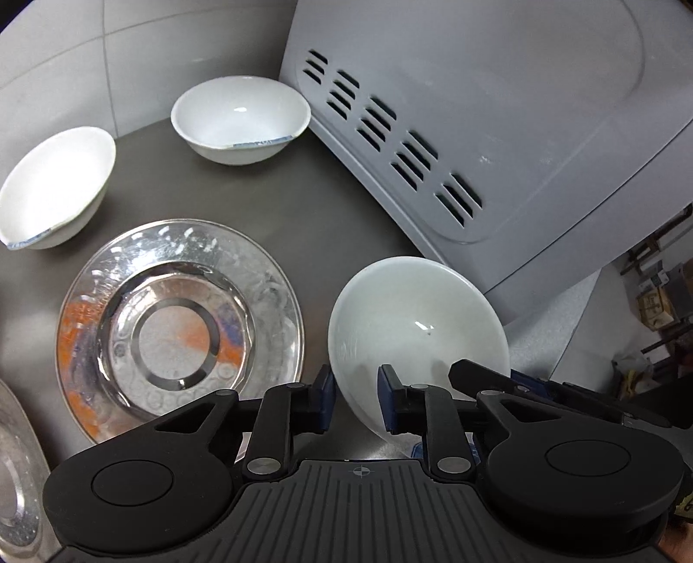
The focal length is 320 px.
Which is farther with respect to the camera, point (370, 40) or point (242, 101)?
point (242, 101)

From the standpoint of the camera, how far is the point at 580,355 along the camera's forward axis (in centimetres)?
144.4

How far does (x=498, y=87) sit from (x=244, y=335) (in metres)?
0.196

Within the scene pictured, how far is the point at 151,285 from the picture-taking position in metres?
0.170

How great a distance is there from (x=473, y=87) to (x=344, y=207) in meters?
0.151

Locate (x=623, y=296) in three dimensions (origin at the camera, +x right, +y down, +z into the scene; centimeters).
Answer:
(203.8, -1.3, 191.4)

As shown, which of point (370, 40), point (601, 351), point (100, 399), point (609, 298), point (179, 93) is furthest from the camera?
point (609, 298)

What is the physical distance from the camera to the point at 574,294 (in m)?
0.322

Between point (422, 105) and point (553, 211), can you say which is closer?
point (553, 211)

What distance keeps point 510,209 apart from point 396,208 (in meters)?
0.092

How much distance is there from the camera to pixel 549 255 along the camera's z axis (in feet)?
0.533

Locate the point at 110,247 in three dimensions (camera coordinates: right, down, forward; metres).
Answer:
(-0.159, -0.032, 0.161)

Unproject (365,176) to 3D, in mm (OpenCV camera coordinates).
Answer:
(4, -94, 240)

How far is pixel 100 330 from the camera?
0.147 metres

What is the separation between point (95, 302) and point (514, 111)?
0.254 m

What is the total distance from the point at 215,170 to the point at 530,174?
0.231m

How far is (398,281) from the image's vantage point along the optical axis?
0.187m

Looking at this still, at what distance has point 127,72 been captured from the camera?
0.515ft

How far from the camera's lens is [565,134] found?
116mm

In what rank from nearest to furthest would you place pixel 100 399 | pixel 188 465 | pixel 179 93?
1. pixel 188 465
2. pixel 100 399
3. pixel 179 93

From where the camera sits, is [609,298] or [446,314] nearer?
[446,314]

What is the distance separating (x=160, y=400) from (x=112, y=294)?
2.79 inches

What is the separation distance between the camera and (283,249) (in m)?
0.227
